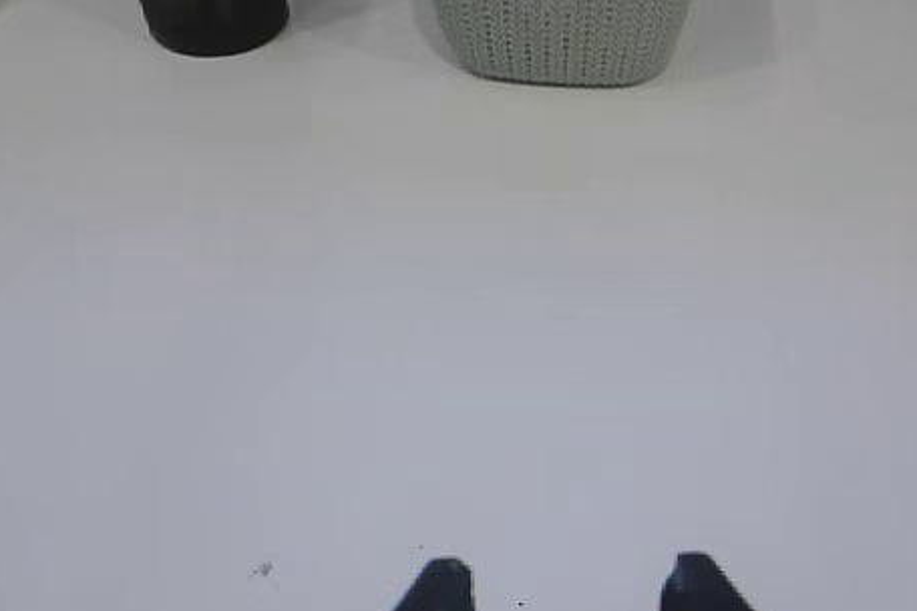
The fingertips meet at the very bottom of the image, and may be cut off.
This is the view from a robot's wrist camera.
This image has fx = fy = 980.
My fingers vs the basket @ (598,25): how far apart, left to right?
0.026 m to the right
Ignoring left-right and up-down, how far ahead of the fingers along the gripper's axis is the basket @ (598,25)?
about 0.437 m
